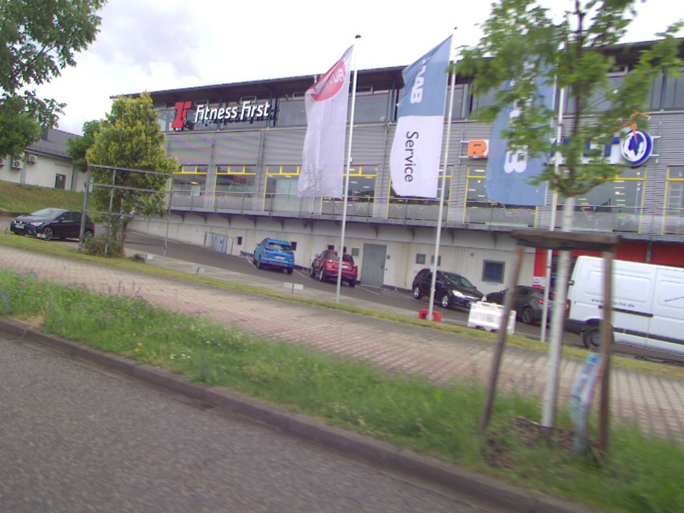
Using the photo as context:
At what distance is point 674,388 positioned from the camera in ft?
27.3

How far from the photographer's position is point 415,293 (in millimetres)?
25743

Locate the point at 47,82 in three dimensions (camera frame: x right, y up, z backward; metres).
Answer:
(-5.69, 3.23, -9.82)

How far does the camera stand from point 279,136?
1286 inches

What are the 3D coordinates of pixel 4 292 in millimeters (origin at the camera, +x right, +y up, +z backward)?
(-5142, -525, -7719)

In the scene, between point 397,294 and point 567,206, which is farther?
point 397,294

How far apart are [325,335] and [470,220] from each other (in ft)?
59.4

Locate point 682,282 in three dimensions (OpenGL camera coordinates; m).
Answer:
(8.50, -0.63, -14.28)

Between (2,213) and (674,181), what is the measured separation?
42.5m

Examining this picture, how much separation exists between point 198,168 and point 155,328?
3048 centimetres

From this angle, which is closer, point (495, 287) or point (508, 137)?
point (508, 137)

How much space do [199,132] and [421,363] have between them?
32.3m

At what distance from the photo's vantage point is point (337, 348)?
26.2ft

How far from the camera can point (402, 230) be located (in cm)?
2875

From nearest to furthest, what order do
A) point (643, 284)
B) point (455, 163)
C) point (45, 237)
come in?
point (643, 284), point (45, 237), point (455, 163)

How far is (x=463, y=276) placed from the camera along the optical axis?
2725 cm

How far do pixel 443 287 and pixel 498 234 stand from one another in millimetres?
4946

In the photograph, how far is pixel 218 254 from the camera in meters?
31.6

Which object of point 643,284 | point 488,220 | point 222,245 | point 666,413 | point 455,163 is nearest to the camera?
point 666,413

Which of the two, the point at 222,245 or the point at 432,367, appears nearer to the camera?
the point at 432,367

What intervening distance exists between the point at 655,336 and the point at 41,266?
52.4 ft

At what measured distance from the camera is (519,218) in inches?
971

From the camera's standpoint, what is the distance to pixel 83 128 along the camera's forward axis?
51.0 m
